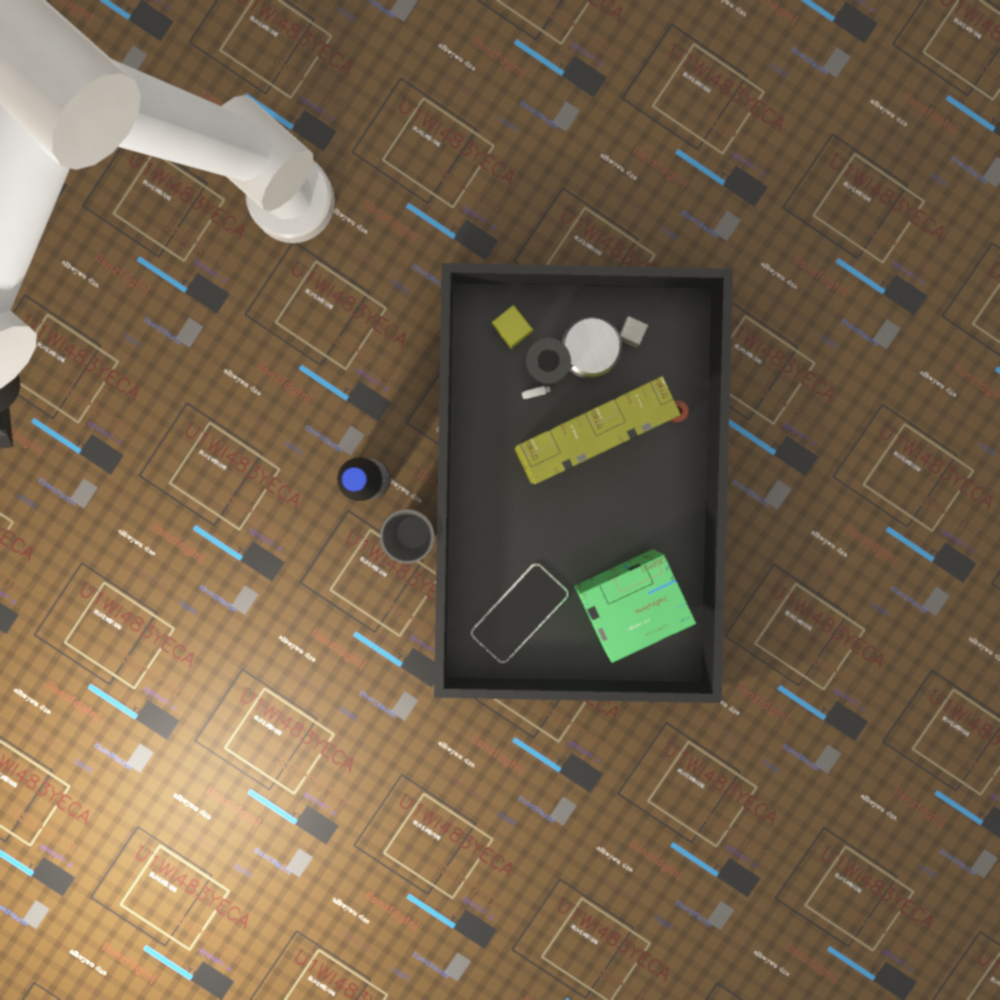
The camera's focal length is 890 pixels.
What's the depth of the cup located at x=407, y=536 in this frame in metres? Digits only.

1.31

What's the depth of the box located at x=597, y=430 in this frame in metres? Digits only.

1.14

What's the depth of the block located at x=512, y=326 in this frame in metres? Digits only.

1.27

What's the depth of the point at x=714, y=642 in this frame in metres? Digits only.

1.24

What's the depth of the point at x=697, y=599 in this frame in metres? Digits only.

1.31

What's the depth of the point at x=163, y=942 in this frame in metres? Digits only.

1.33

